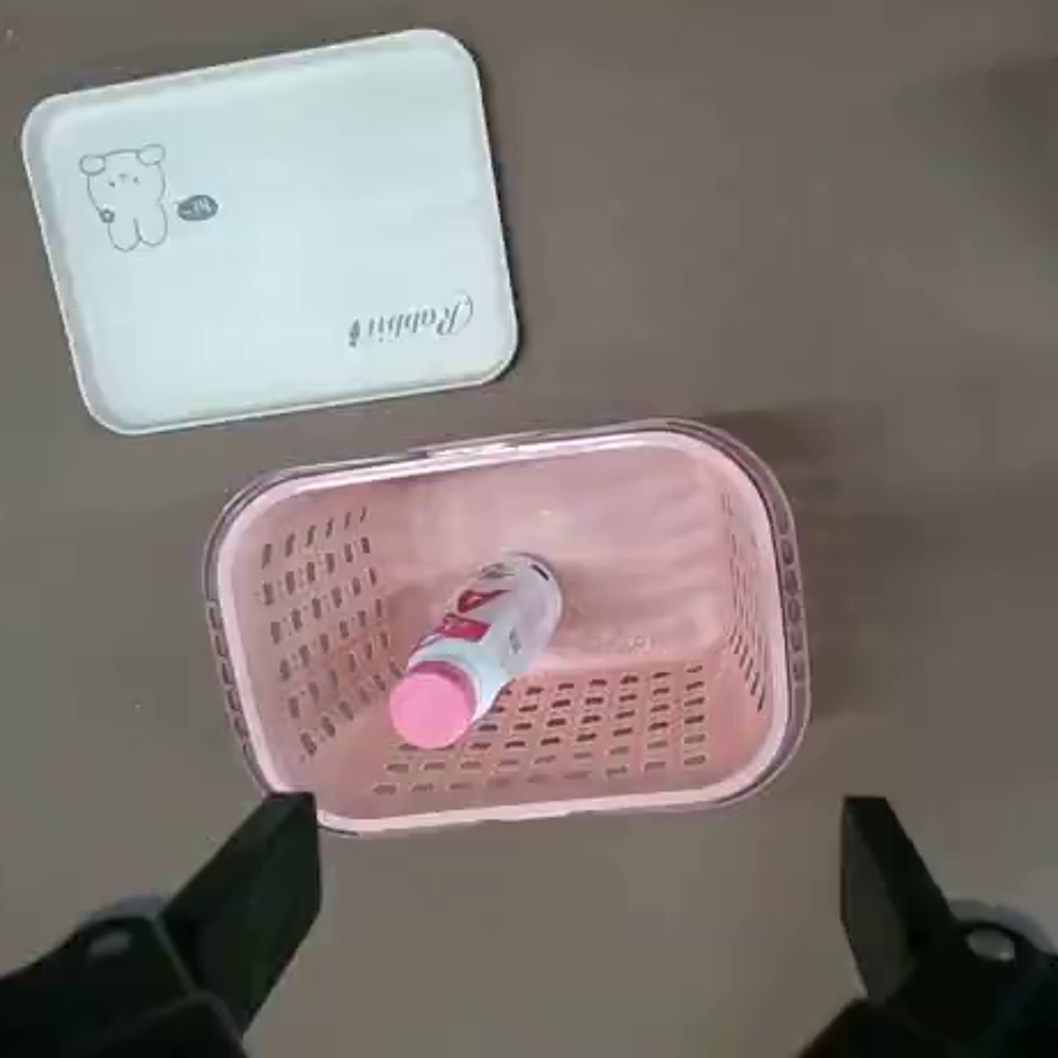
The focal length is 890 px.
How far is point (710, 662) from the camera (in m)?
0.59
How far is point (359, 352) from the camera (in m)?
0.59
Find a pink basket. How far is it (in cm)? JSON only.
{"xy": [662, 701], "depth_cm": 55.9}
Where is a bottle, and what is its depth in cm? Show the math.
Location: (499, 620)
Edges: (441, 620), (507, 683)
Apparent size = √((507 - 441)² + (683 - 620)²) = 91 px
Physical size ≈ 4.8 cm
Depth = focal length · physical size / apparent size = 890 · 4.8 / 91 = 46.9 cm
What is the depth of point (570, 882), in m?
0.66
